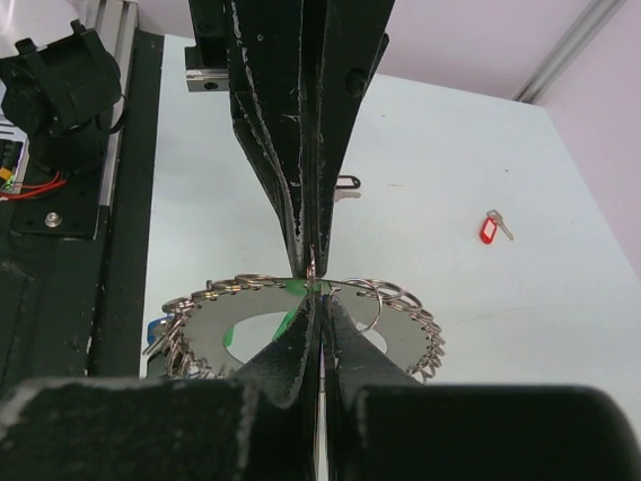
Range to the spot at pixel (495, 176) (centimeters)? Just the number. 69.3
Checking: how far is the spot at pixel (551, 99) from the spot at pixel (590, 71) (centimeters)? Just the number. 8.7
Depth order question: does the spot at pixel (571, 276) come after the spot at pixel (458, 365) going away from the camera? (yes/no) Yes
